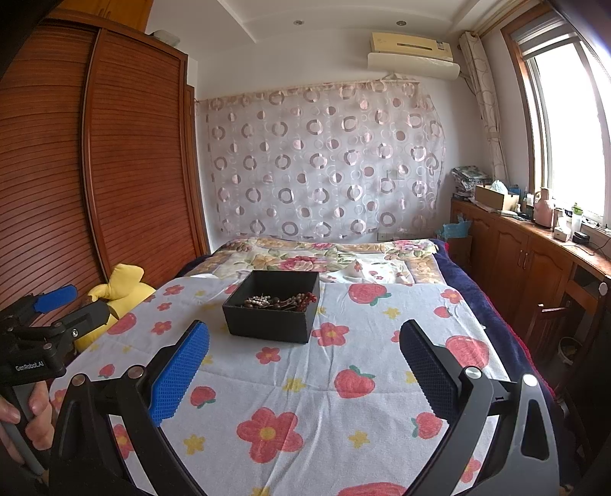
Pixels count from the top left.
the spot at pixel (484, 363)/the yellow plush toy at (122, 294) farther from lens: The yellow plush toy at (122, 294)
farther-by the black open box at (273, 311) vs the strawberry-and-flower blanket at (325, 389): 6.7 cm
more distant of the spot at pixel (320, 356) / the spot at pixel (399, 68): The spot at pixel (399, 68)
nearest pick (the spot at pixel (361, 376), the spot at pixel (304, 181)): The spot at pixel (361, 376)
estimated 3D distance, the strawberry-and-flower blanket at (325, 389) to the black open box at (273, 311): 12.5 cm
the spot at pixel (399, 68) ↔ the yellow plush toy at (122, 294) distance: 252.8 cm
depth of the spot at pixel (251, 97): 185.1 cm
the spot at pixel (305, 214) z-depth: 220.8 cm
